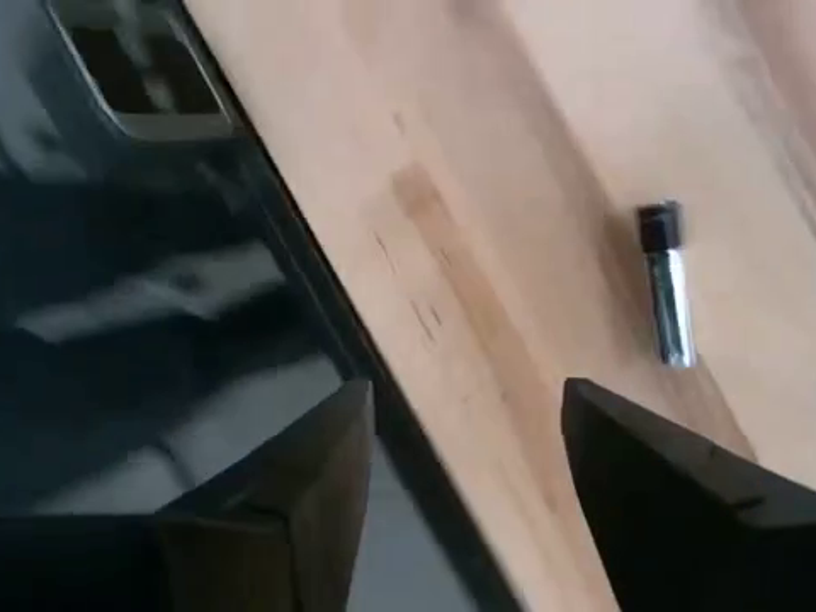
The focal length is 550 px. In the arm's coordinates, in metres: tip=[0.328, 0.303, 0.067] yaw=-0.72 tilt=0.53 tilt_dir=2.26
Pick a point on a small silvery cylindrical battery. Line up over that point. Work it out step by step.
Small silvery cylindrical battery: at (665, 306)
Spot straight below the gripper: (572, 313)
Gap right in the image ≈ 0.025 m
Gap up in the image ≈ 0.006 m
Image right, in the arm's axes = (cos(yaw), sin(yaw)) = (cos(-0.72), sin(-0.72)) = (0.752, -0.659)
Image up, in the arm's axes = (-sin(yaw), cos(yaw)) = (0.659, 0.752)
Move = gap right × image right + gap up × image up = 0.025 × (0.752, -0.659) + 0.006 × (0.659, 0.752) = (0.023, -0.012) m
Target = tip + move = (0.328, 0.303) + (0.023, -0.012) = (0.351, 0.291) m
Distance to move = √(0.023² + (-0.012)²) = 0.026 m
Lined up already (within 0.02 m)? 0.026 ≥ 0.02, so no
